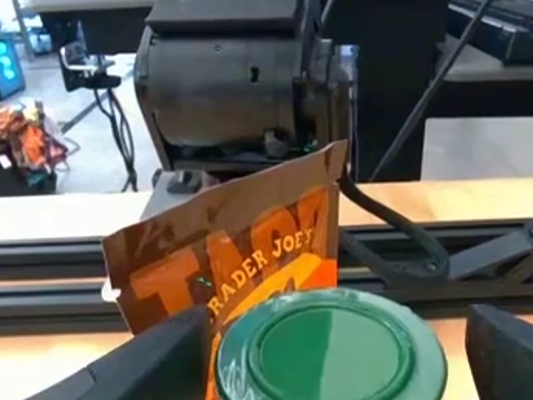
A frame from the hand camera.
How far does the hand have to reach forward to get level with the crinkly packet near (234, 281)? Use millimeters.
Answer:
27 millimeters
